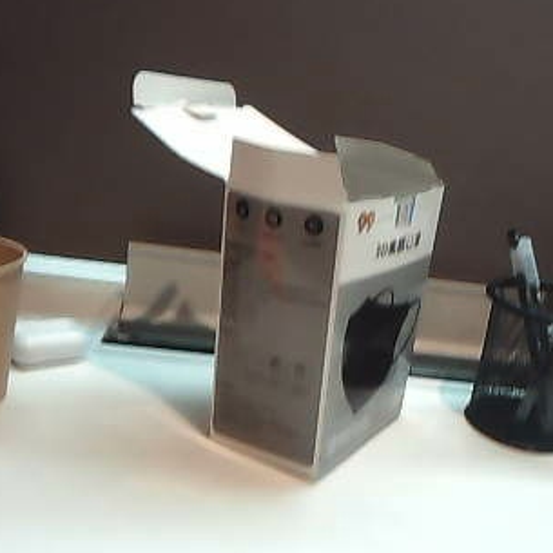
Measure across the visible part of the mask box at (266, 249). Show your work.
Actual span ≈ 21.5 cm
Edge pixels: (226, 445), (290, 134)
Span in pixels = sqrt((290 - 226)^2 + (445 - 134)^2) = 318 px
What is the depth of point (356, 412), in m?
0.517
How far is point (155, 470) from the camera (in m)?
0.482
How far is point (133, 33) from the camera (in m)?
0.671
